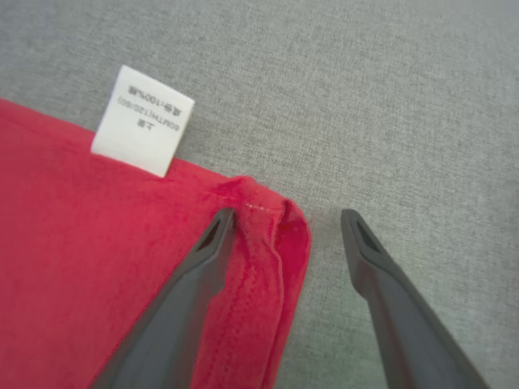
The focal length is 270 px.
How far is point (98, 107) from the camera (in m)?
0.11
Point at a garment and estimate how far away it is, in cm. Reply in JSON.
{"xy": [67, 231], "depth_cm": 9.3}
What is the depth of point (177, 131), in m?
0.10
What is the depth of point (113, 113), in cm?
9.2
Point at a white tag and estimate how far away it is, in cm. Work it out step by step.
Position in the image: (137, 138)
Opposite edges: (128, 163), (158, 82)
Size in the image = √((158 − 128)² + (163 − 82)²) = 86 px
Real size ≈ 3.1 cm
Depth = focal length × real size / size in the image = 270 × 3.1 / 86 = 9.7 cm
